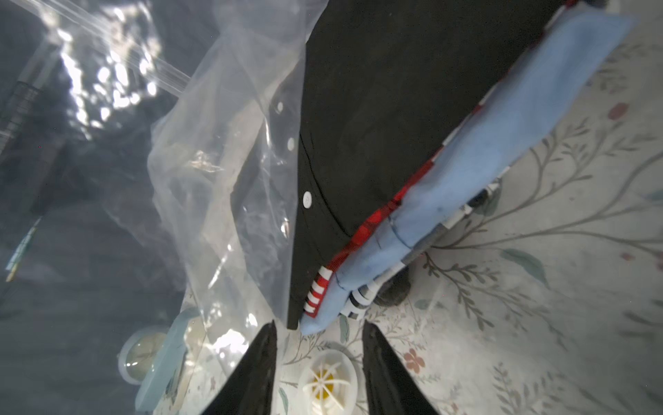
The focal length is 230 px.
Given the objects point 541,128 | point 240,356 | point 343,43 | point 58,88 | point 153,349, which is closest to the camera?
point 541,128

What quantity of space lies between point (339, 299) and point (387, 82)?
14.6 cm

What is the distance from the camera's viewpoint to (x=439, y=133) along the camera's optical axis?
127 millimetres

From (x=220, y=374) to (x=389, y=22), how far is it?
17.28 inches

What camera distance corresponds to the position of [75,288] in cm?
45.9

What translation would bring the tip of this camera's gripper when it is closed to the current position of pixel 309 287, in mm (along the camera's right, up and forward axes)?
(-10, -11, 88)

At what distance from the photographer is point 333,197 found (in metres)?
0.159

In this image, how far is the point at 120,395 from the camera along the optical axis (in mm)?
481

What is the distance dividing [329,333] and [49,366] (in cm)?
56.8

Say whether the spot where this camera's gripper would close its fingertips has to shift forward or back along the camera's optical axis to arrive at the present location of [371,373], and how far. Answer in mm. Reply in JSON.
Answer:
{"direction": "back", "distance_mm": 27}

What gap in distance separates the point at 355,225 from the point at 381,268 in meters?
0.032

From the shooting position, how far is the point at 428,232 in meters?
0.140

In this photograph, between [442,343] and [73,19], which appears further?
[73,19]

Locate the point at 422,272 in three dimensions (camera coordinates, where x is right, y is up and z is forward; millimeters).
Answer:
(79, -50, 181)

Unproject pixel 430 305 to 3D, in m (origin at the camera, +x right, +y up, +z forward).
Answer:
(0.080, -0.070, 0.171)

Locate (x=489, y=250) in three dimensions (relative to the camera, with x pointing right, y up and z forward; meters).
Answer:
(0.113, -0.029, 0.155)

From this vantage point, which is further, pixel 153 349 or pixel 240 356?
pixel 153 349

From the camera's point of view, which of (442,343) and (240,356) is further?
(240,356)

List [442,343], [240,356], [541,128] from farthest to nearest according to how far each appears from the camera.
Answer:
[240,356] > [442,343] > [541,128]

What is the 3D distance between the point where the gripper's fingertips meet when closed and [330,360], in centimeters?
12.7

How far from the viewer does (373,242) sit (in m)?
0.151

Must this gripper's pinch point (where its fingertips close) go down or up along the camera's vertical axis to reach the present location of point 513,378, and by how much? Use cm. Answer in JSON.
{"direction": "down", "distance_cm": 4.1}

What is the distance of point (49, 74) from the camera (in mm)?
478

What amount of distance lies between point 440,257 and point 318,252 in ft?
0.304

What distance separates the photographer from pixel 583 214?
0.425 feet

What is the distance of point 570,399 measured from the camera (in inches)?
4.52

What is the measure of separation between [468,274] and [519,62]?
0.119 metres
